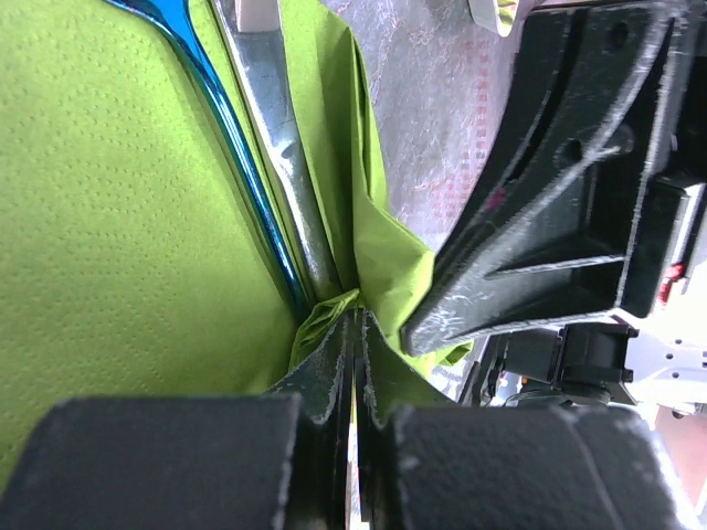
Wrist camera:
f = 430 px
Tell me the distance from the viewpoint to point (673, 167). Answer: The camera is separated from point (673, 167) by 14.1 centimetres.
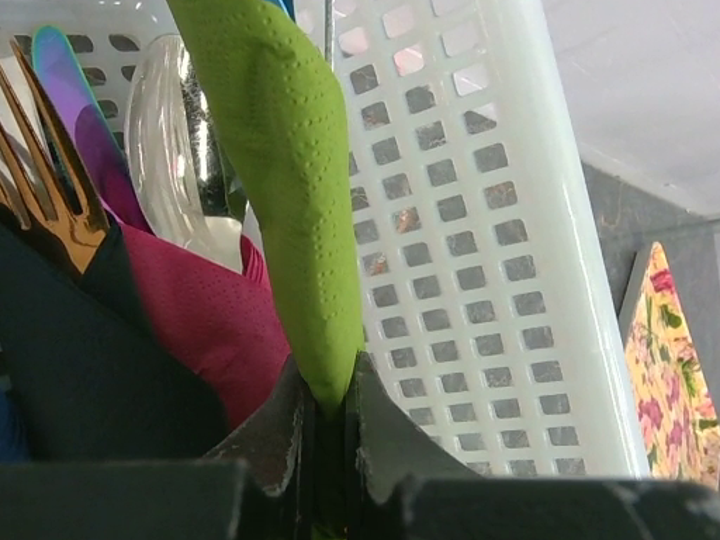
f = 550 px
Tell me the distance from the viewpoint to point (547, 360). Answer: The camera is separated from point (547, 360) by 15.7 centimetres.
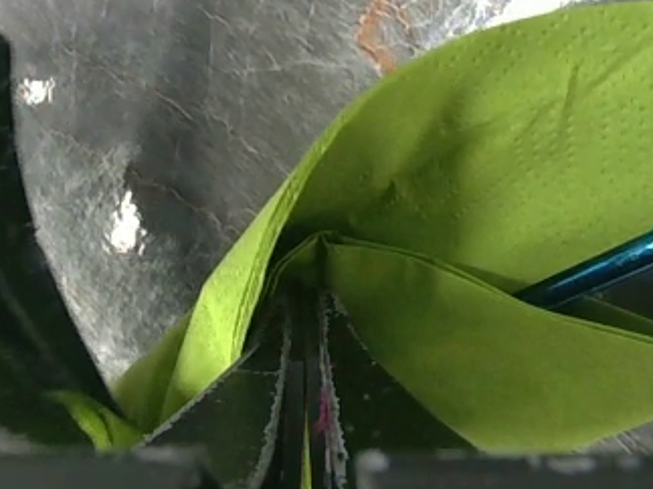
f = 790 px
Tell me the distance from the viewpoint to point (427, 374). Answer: The camera is separated from point (427, 374) by 13.1 centimetres.
